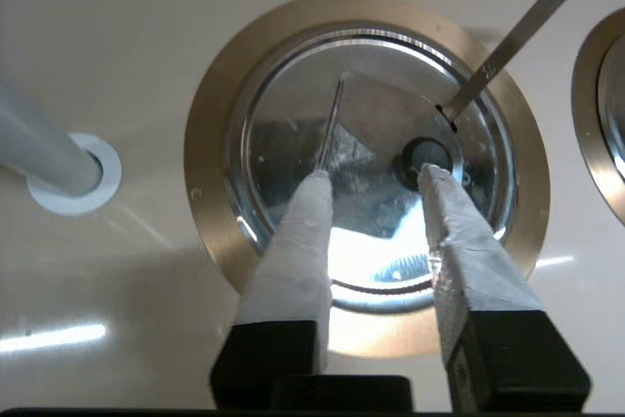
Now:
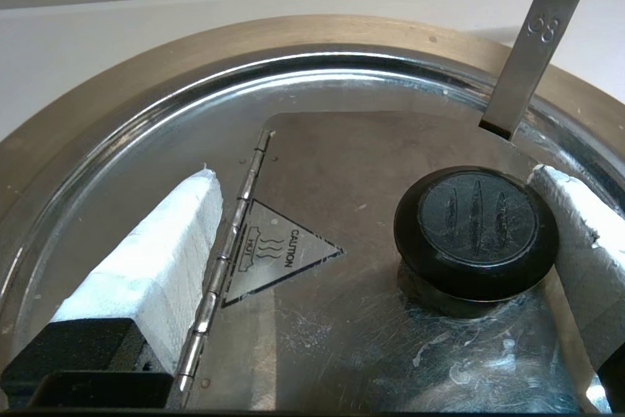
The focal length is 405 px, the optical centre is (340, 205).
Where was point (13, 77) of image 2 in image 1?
[190, 13]
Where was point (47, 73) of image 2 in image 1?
[209, 13]
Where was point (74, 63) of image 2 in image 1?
[223, 6]
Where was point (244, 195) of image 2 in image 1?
[333, 115]
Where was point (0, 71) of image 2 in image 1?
[181, 7]
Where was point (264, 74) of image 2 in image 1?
[340, 39]
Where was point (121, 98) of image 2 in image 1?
[264, 47]
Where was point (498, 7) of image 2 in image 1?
[485, 0]
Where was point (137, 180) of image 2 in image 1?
[278, 102]
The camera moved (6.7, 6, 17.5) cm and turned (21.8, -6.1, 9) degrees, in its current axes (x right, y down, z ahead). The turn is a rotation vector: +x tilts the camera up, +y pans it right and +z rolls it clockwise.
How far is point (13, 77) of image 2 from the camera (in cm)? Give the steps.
Same point in image 1: (190, 13)
Lens distortion: small
Without the rotation = (190, 13) rotated by (-21.8, 6.1, -9) degrees = (235, 201)
Shift in x = 235 − 13 = 222 px
Pixels from centre = 235 − 340 = -105 px
Depth = (focal length × move right − pixels from centre × move ahead) / shift = (405 × 6.7 − (-105) × 17.5) / 222 = (2713.5 − (-1837.5)) / 222 = 4551 / 222 = 20.5 cm
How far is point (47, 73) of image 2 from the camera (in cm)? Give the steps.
Same point in image 1: (209, 13)
Lens distortion: small
Without the rotation = (209, 13) rotated by (-21.8, 6.1, -9) degrees = (251, 199)
Shift in x = 251 − 47 = 204 px
Pixels from centre = 251 − 340 = -89 px
Depth = (focal length × move right − pixels from centre × move ahead) / shift = (405 × 6.7 − (-89) × 17.5) / 204 = (2713.5 − (-1557.5)) / 204 = 4271 / 204 = 20.9 cm
